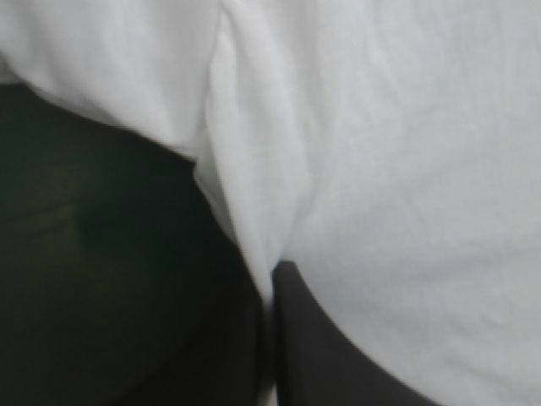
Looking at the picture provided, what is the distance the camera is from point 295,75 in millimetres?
112

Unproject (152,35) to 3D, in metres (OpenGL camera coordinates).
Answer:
(-0.029, 0.037, -0.106)

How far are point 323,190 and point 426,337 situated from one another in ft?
0.201

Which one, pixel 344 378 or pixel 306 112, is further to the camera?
pixel 306 112

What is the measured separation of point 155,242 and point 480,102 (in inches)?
4.09

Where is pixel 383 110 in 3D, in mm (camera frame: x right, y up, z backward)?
(33, 21, -120)

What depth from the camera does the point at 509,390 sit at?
142mm

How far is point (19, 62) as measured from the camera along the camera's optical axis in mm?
103

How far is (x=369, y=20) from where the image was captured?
114 millimetres

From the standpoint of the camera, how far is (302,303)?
92mm

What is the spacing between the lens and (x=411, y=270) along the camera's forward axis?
12.9 centimetres

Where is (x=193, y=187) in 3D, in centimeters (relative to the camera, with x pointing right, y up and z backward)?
(-2.1, -0.1, -11.6)

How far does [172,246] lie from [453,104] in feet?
0.302

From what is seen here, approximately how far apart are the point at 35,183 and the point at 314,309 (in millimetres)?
81

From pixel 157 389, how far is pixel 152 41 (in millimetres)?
81

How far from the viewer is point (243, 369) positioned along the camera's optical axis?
6.8 centimetres

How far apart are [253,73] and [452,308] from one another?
0.316ft

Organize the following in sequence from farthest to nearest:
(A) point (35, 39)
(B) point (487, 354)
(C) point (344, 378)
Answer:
1. (B) point (487, 354)
2. (A) point (35, 39)
3. (C) point (344, 378)

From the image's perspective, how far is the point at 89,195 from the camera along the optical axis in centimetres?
11.5

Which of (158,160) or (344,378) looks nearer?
(344,378)

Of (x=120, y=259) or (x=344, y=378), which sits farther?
(x=120, y=259)

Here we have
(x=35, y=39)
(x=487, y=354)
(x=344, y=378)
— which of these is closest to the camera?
(x=344, y=378)

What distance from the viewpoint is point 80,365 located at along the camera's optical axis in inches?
5.09
